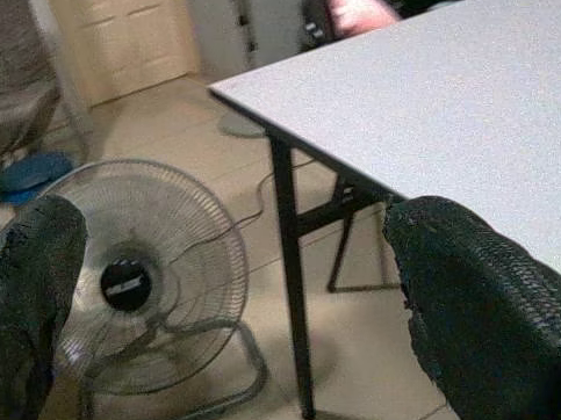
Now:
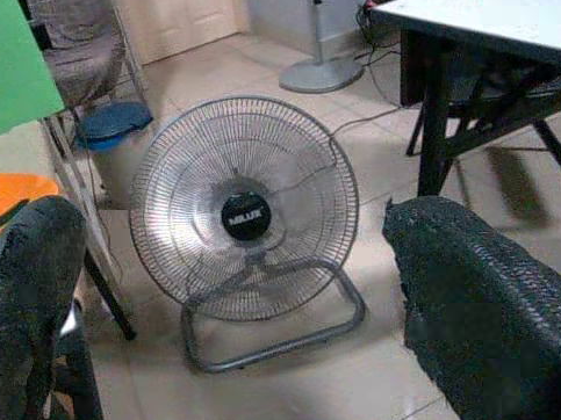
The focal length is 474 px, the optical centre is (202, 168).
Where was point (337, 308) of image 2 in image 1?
[239, 372]
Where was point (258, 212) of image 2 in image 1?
[137, 282]
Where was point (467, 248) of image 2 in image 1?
on the gripper
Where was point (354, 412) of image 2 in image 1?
out of view
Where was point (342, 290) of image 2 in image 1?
[245, 352]
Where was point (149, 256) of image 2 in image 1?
hidden
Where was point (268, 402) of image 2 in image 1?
out of view
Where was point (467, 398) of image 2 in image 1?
on the gripper
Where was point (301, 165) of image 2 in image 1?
[189, 229]
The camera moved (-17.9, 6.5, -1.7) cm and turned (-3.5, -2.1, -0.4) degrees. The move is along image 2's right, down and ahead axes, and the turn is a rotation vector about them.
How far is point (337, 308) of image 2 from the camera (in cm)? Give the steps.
In image 1: (239, 372)
Lens distortion: small
With the camera's turn undone = (239, 372) rotated by (3.5, 2.1, 0.4) degrees = (254, 339)
Disparity in x = 254 - 337 = -83 px
Pixels from centre = 254 - 202 = 52 px
Depth = (focal length * move right - pixels from centre * move ahead) / disparity = (474 * (-17.9) - 52 * (-1.7)) / (-83) = (-8484.6 - (-88.4)) / (-83) = -8396.2 / (-83) = 101.2 cm
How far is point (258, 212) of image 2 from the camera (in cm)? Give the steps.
In image 1: (137, 282)
Lens distortion: small
With the camera's turn undone = (137, 282) rotated by (3.5, 2.1, 0.4) degrees = (155, 251)
Disparity in x = 155 - 258 = -103 px
Pixels from centre = 155 - 202 = -47 px
Depth = (focal length * move right - pixels from centre * move ahead) / disparity = (474 * (-17.9) - (-47) * (-1.7)) / (-103) = (-8484.6 - 79.9) / (-103) = -8564.5 / (-103) = 83.2 cm
